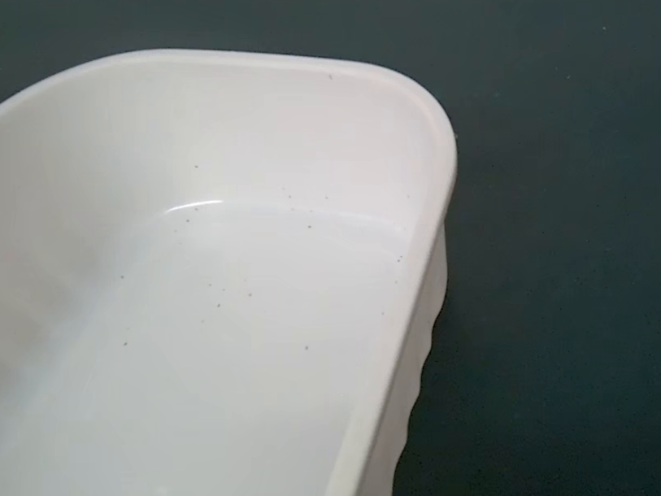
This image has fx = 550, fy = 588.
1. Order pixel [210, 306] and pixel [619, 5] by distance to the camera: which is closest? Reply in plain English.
Pixel [210, 306], it seems.
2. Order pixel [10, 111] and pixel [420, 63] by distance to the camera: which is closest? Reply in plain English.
Pixel [10, 111], it seems.
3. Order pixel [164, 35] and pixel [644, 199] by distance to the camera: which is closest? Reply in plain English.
Pixel [644, 199], it seems.
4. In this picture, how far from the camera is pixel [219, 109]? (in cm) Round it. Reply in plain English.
Estimated at 24 cm.
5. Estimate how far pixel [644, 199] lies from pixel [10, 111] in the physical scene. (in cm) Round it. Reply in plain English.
24 cm
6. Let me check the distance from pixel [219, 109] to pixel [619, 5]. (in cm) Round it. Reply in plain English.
It comes to 24 cm.
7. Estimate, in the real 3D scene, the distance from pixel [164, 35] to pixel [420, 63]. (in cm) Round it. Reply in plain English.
My estimate is 17 cm.
